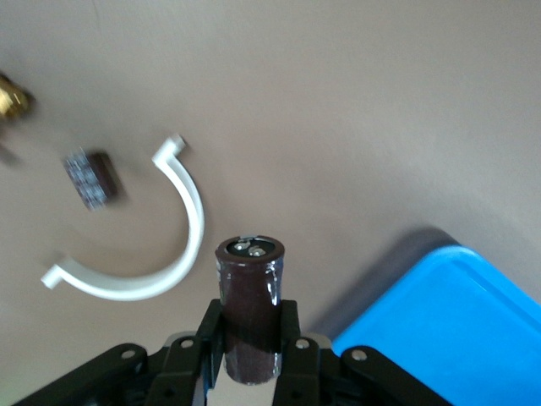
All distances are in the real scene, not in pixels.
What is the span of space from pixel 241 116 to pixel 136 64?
0.096 meters

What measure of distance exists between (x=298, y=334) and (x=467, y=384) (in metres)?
0.401

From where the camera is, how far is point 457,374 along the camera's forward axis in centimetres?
39.9

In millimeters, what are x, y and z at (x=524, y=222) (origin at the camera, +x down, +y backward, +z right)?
(16, -328, 254)

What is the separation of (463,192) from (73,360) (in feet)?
1.537

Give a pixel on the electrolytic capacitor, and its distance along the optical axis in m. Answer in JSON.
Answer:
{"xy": [250, 309], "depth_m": 0.134}

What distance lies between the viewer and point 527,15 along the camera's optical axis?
26.3cm

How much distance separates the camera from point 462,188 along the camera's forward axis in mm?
315

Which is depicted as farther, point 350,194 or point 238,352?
point 350,194

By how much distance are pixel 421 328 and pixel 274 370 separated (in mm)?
289

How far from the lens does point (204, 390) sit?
119mm

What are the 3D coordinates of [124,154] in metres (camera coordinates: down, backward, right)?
(-0.048, -0.298, -0.136)

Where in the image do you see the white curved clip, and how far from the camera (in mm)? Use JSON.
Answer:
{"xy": [193, 228], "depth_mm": 298}

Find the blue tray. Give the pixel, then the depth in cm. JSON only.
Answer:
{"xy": [456, 330], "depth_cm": 37.3}

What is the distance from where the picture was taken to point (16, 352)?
1.237ft

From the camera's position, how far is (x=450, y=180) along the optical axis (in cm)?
31.2

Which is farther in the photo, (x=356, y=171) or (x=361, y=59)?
(x=356, y=171)

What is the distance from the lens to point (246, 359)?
140mm

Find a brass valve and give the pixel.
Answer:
(8,97)

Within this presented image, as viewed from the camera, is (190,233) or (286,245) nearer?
(190,233)

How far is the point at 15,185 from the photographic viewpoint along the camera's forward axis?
306 mm
